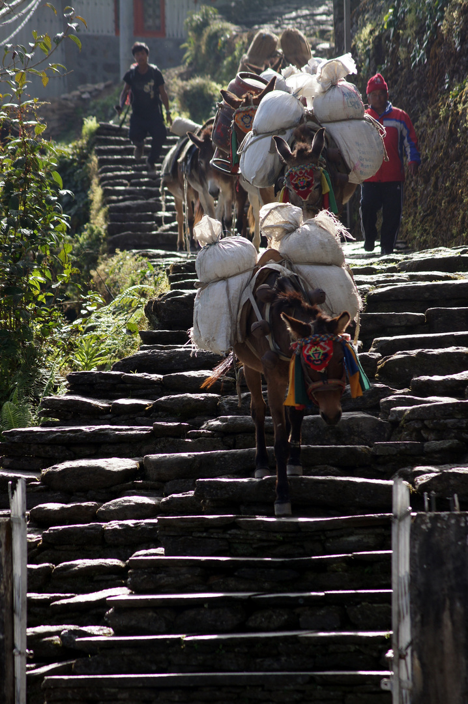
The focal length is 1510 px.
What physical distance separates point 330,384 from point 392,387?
4162 mm

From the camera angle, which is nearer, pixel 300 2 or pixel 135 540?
pixel 135 540

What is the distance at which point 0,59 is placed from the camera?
40906mm

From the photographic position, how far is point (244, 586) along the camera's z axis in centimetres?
977

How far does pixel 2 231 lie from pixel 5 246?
0.25m

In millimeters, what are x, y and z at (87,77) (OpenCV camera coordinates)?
(-5681, -10666, 58562)

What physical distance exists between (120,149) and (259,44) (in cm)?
1070

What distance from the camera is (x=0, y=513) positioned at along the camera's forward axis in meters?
12.1

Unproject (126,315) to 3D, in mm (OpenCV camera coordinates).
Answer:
(-1447, -485, 20234)

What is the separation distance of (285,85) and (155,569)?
10.1 m

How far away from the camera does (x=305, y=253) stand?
38.3 feet

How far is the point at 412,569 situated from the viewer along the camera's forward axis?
6.17m

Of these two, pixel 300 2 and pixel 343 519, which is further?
pixel 300 2

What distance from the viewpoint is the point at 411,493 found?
10.2 meters

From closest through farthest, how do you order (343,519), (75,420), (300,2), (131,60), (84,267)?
1. (343,519)
2. (75,420)
3. (84,267)
4. (131,60)
5. (300,2)

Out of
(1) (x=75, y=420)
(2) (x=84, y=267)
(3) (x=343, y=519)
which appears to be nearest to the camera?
(3) (x=343, y=519)

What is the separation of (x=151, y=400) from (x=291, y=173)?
2653mm

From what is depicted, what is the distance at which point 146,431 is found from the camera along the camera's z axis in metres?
13.8

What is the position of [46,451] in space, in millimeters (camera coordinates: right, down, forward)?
(-1728, 917, 13914)

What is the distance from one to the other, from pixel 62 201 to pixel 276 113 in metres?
20.8

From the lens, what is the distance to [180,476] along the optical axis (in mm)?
12445

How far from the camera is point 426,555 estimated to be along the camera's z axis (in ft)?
20.2
